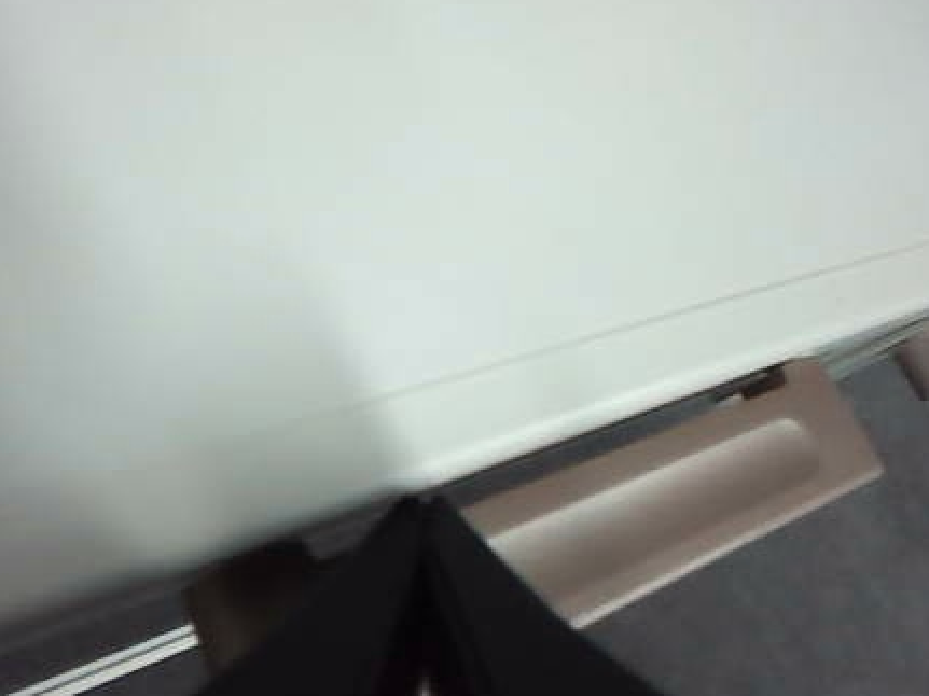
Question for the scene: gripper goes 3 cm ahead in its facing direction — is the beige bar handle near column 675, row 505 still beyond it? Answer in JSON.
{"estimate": true}

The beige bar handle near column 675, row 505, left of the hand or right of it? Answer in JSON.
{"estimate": "right"}

